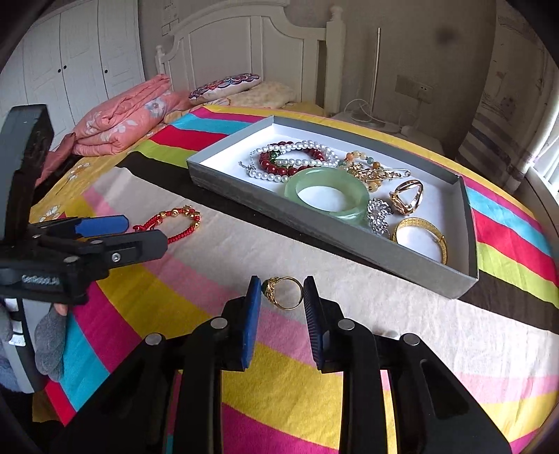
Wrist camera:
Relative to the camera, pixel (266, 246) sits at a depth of 0.17 m.
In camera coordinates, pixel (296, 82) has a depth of 0.92 m.
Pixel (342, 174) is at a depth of 0.20 m.
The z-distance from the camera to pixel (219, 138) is 0.32 m.
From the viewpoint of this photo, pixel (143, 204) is 0.21 m away.
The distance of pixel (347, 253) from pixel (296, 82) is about 1.09 m.
